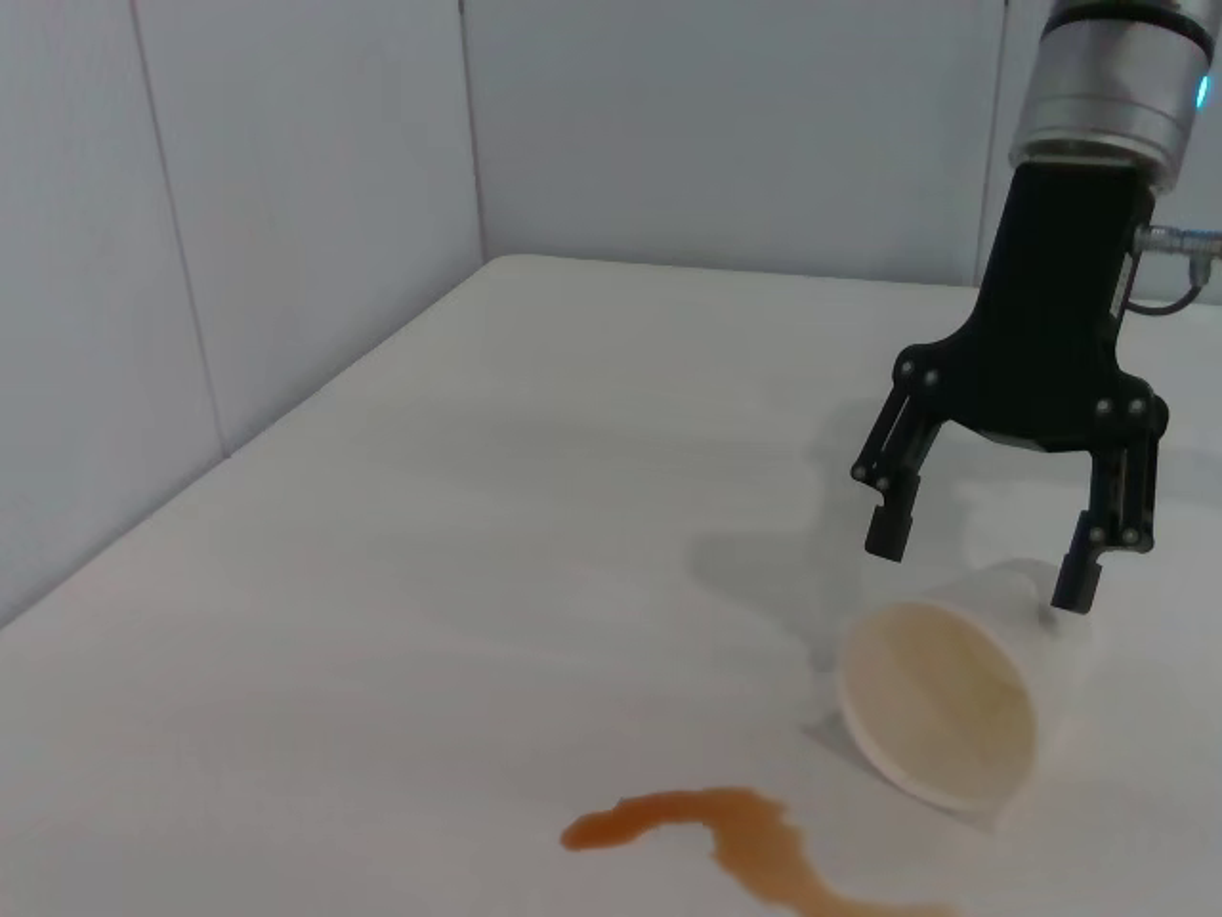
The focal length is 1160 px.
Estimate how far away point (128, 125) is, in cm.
55.0
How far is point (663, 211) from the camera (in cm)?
92.6
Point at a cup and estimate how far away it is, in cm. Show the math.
Location: (957, 677)
Opposite edges: (938, 588), (1013, 794)
Size in the image = sqrt((1013 - 938)^2 + (794 - 588)^2) = 219 px
True size ≈ 7.4 cm
Distance = focal length * true size / size in the image = 1160 * 7.4 / 219 = 39.2 cm
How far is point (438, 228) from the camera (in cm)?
89.3
